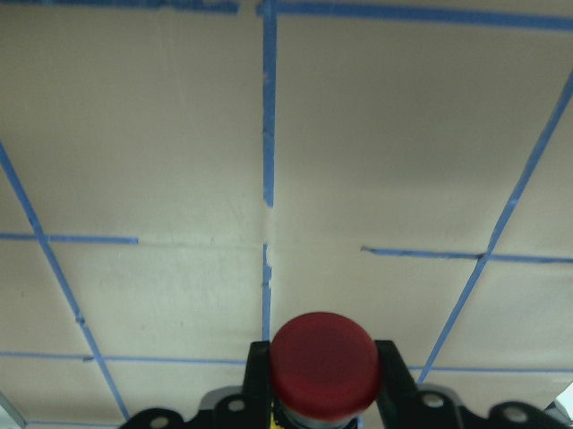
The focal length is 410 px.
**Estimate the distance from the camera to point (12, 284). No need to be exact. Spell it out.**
Four hundred eighty-seven millimetres.

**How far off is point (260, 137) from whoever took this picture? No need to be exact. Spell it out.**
Three hundred fifty-five millimetres.

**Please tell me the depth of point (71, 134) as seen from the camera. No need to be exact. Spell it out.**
Three hundred fifty-four millimetres.

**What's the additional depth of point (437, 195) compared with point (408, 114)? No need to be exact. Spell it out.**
Fifty-five millimetres.

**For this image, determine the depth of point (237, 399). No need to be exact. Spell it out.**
One hundred thirteen millimetres.

